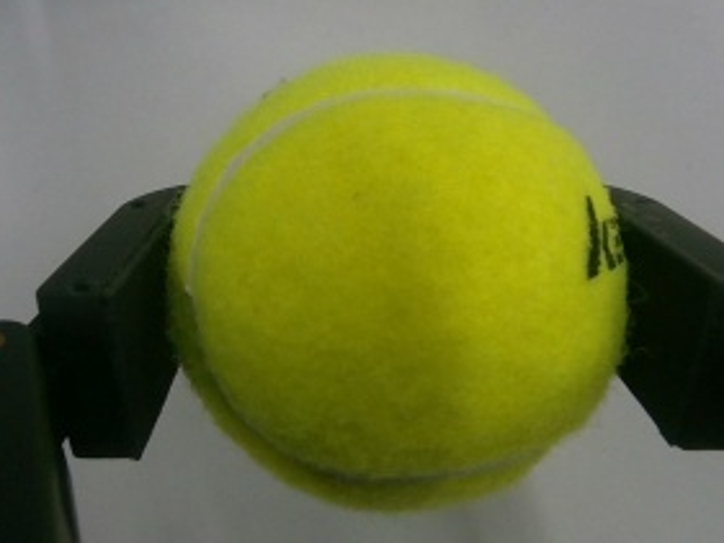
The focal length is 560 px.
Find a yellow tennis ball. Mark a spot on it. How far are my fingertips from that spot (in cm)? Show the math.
Where the fingertips would meet: at (388, 266), depth: about 11.2 cm
Yellow tennis ball: at (395, 281), depth: about 7.3 cm
Forward = object depth - fingertip depth = 7.3 - 11.2 = -3.9 cm
Right of the fingertips: about -0.2 cm
Down from the fingertips: about 0.0 cm
Straight-line distance = sqrt(forward^2 + right^2 + down^2) = sqrt((-3.9)^2 + (-0.2)^2 + 0.0^2) = 3.9 cm
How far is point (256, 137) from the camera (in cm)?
7.8
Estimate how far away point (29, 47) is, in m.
0.174
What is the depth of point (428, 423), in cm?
7.3
